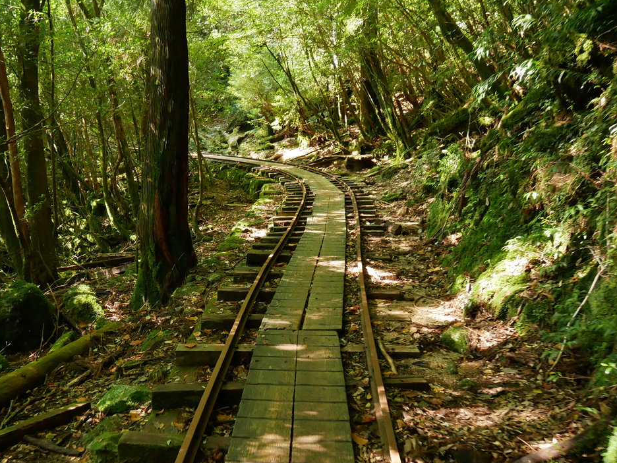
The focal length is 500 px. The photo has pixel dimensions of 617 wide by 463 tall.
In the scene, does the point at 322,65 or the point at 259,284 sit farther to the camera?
the point at 322,65

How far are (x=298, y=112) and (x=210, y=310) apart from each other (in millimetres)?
25844

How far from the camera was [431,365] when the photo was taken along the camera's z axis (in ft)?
15.8

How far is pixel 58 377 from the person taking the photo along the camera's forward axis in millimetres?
5246

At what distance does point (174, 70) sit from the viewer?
6.97 metres

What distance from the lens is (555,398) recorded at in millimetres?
4009

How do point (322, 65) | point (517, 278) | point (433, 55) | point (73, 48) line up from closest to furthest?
point (517, 278) → point (73, 48) → point (433, 55) → point (322, 65)

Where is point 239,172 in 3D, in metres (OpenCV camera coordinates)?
(-3.12, -2.61, 21.77)

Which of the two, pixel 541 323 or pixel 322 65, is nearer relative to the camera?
pixel 541 323

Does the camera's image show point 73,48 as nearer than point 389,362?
No

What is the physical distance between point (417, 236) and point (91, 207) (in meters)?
8.51

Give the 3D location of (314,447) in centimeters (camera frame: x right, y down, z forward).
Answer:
(2, 146, 340)

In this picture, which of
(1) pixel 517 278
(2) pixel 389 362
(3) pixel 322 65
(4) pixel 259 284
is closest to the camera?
(2) pixel 389 362

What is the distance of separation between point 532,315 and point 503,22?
227 inches

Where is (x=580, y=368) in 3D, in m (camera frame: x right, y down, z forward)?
(2.09, 1.07, 4.20)

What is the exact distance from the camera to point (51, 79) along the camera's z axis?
8.62 m

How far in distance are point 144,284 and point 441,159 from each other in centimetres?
707

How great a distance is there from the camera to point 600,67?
596cm

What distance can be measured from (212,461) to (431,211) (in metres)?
7.25

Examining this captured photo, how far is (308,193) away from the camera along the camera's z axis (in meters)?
15.1

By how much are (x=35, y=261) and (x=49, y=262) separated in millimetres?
286

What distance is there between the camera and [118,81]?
1056 cm

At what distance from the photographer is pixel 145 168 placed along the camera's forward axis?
7.19m
